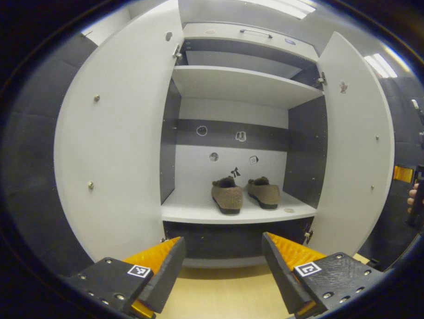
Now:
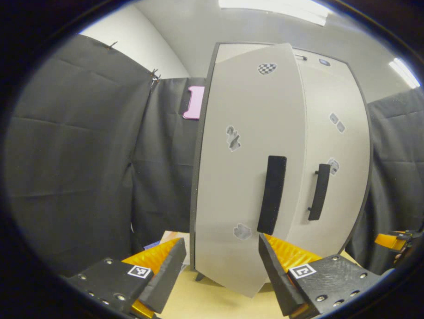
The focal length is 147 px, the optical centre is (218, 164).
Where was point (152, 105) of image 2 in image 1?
hidden
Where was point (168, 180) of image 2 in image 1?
hidden
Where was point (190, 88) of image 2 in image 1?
hidden
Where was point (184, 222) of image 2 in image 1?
hidden
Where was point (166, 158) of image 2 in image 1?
hidden
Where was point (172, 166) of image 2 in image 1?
hidden
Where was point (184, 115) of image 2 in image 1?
hidden
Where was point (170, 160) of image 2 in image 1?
hidden
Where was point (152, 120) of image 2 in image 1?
hidden
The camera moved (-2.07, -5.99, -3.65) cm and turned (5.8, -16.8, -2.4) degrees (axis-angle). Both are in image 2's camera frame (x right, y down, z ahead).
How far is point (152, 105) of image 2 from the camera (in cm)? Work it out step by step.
Match in image 1: hidden, so can't triangulate
Depth ≈ 108.5 cm
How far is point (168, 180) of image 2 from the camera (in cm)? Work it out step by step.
Match in image 1: hidden, so can't triangulate
Depth ≈ 102.5 cm
